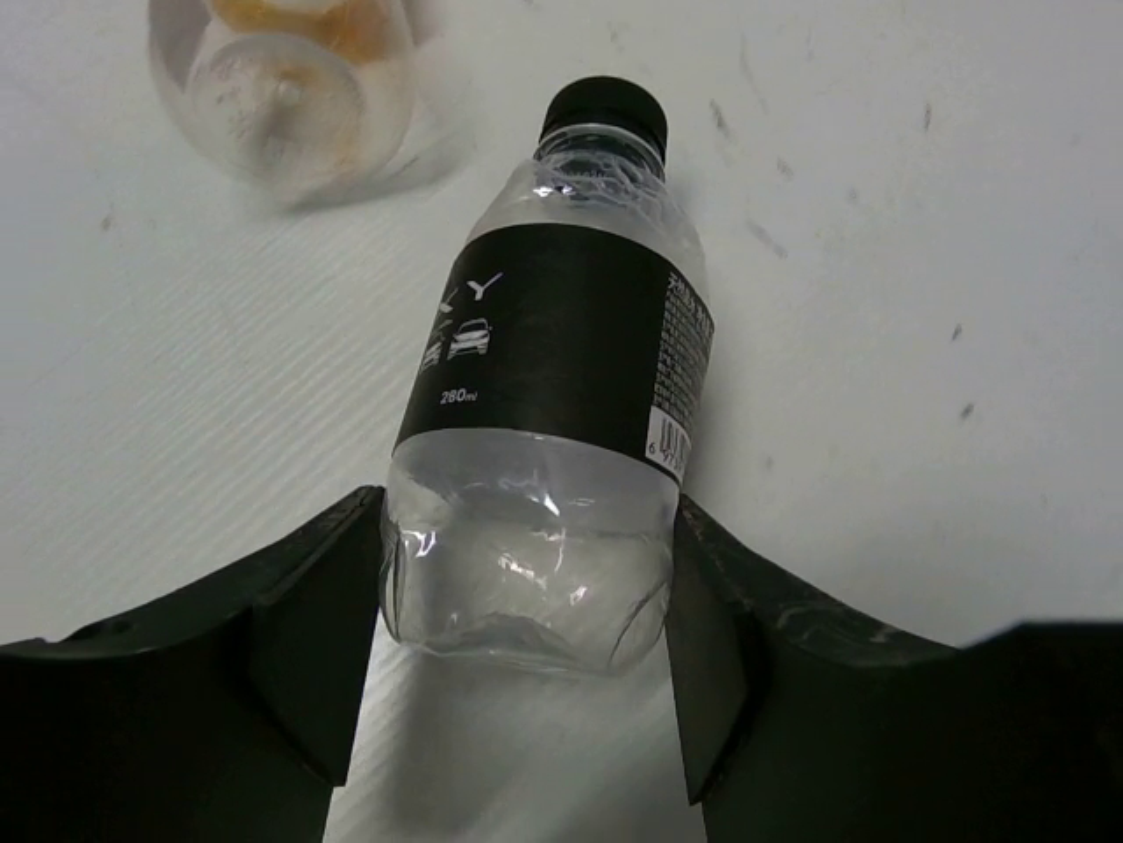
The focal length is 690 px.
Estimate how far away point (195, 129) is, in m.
0.182
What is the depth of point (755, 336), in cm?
18.1
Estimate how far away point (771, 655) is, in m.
0.074
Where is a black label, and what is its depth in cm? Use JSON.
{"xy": [567, 334], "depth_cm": 12.1}
